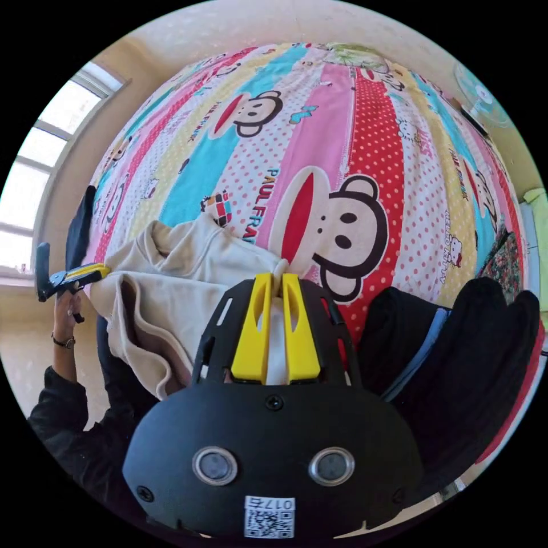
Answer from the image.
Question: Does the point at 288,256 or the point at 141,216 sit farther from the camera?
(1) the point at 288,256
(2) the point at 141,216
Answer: (2) the point at 141,216

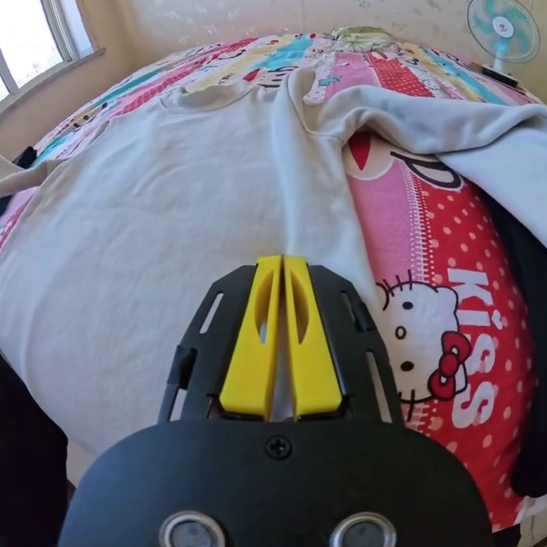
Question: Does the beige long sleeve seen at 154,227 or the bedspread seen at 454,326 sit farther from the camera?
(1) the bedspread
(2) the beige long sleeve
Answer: (2) the beige long sleeve

